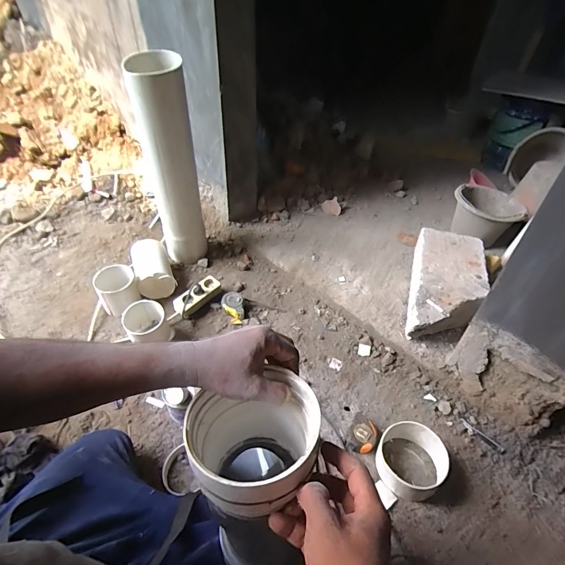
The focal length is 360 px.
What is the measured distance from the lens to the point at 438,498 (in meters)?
0.782

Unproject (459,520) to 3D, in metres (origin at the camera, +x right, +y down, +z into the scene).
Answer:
(0.371, 0.499, 0.751)

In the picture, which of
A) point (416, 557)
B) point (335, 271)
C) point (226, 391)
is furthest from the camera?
point (335, 271)

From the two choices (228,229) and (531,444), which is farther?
(228,229)

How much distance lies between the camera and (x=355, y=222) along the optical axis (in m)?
1.500

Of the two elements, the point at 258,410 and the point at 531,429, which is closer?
the point at 258,410

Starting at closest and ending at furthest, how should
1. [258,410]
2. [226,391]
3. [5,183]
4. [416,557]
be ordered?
[226,391] → [258,410] → [416,557] → [5,183]

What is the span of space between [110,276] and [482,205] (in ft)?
4.572

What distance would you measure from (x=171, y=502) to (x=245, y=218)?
3.481ft

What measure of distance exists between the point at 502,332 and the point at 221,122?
40.79 inches

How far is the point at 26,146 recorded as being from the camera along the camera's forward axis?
5.268 feet

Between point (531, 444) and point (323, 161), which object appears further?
point (323, 161)

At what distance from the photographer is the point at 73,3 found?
1468mm

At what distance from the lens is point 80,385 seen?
0.324m

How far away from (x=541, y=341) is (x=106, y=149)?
1.855 metres

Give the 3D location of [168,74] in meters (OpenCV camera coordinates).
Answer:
(-0.269, -0.489, 0.842)

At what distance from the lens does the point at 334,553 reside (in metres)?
0.257

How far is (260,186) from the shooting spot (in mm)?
1445

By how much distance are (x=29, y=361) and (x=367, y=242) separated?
3.987ft

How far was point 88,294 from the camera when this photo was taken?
120.8cm

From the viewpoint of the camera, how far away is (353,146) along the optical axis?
6.736 ft

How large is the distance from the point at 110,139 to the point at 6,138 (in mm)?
423

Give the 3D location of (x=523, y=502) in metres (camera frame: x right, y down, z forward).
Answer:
(0.523, 0.478, 0.779)
